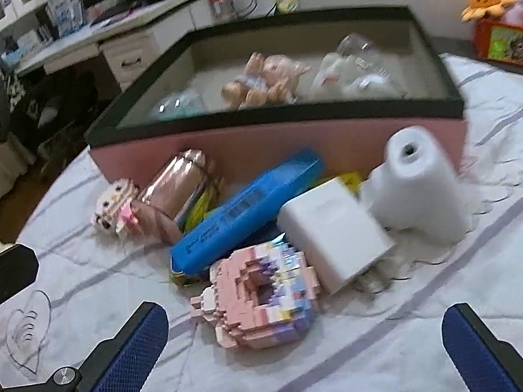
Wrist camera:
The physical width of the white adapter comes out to 4 cm.
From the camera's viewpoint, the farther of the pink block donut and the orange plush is the orange plush.
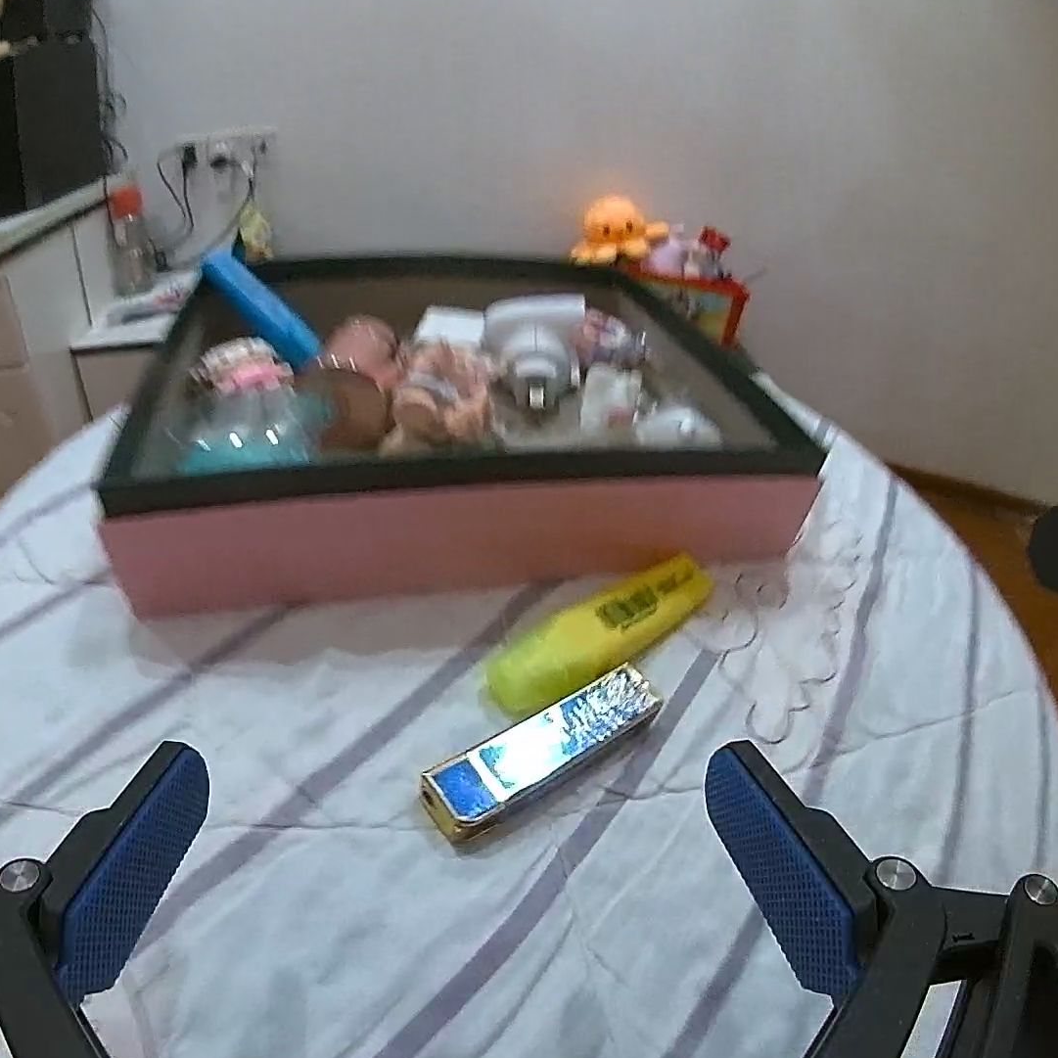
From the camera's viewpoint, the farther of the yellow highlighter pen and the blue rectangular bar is the blue rectangular bar.
